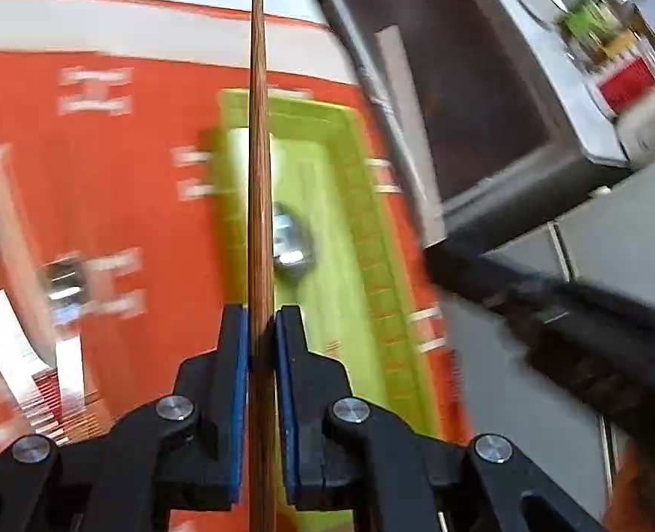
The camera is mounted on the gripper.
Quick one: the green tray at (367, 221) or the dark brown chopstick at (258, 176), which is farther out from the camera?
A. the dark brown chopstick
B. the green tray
B
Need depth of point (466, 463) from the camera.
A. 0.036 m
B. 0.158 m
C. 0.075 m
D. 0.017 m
C
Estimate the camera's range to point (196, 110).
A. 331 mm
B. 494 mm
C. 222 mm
A
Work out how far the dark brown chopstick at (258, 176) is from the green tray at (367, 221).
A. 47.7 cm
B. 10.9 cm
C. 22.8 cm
C
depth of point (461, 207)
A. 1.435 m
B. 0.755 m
B
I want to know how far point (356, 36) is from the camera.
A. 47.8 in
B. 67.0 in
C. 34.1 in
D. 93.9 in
C
